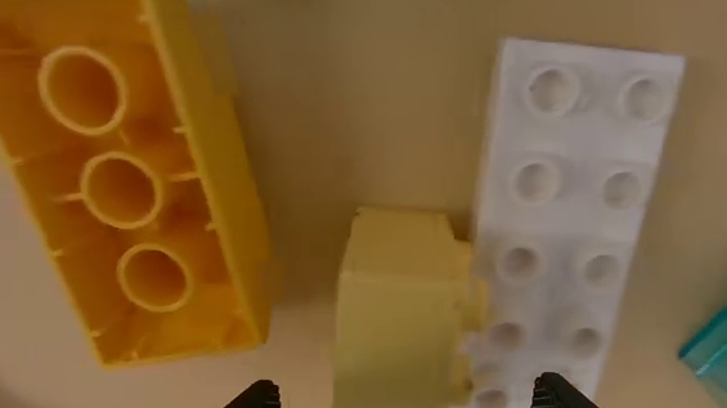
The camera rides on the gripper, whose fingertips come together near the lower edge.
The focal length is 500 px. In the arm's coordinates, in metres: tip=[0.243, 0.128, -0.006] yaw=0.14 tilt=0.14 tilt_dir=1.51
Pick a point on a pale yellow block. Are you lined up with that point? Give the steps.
Pale yellow block: pixel (393, 348)
Spot straight below the gripper: (408, 406)
Gap right in the image ≈ -0.003 m
Gap up in the image ≈ 0.016 m
Image right, in the arm's axes = (cos(yaw), sin(yaw)) = (cos(0.14), sin(0.14)) = (0.990, 0.140)
Image up, in the arm's axes = (-sin(yaw), cos(yaw)) = (-0.140, 0.990)
Move = gap right · image right + gap up · image up = -0.003 · (0.990, 0.140) + 0.016 · (-0.140, 0.990) = (-0.005, 0.015) m
New position = tip + move = (0.243, 0.128) + (-0.005, 0.015) = (0.238, 0.143) m
Distance to move = √((-0.005)² + 0.015²) = 0.016 m
Lined up (within 0.02 m)? 0.016 < 0.02, so yes
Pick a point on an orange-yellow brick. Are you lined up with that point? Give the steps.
Orange-yellow brick: pixel (228, 187)
Spot straight below the gripper: (408, 406)
Gap right in the image ≈ -0.032 m
Gap up in the image ≈ 0.040 m
Image right, in the arm's axes = (cos(yaw), sin(yaw)) = (cos(0.14), sin(0.14)) = (0.990, 0.140)
Image up, in the arm's axes = (-sin(yaw), cos(yaw)) = (-0.140, 0.990)
Move = gap right · image right + gap up · image up = -0.032 · (0.990, 0.140) + 0.040 · (-0.140, 0.990) = (-0.037, 0.035) m
New position = tip + move = (0.243, 0.128) + (-0.037, 0.035) = (0.206, 0.163) m
Distance to move = √((-0.037)² + 0.035²) = 0.051 m
Lined up (within 0.02 m)? 0.051 ≥ 0.02, so no
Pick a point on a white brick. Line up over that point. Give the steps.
White brick: pixel (569, 169)
Spot straight below the gripper: (408, 406)
Gap right in the image ≈ 0.033 m
Gap up in the image ≈ 0.041 m
Image right, in the arm's axes = (cos(yaw), sin(yaw)) = (cos(0.14), sin(0.14)) = (0.990, 0.140)
Image up, in the arm's axes = (-sin(yaw), cos(yaw)) = (-0.140, 0.990)
Move = gap right · image right + gap up · image up = 0.033 · (0.990, 0.140) + 0.041 · (-0.140, 0.990) = (0.027, 0.045) m
New position = tip + move = (0.243, 0.128) + (0.027, 0.045) = (0.270, 0.173) m
Distance to move = √(0.027² + 0.045²) = 0.052 m
Already lined up (within 0.02 m)? 0.052 ≥ 0.02, so no
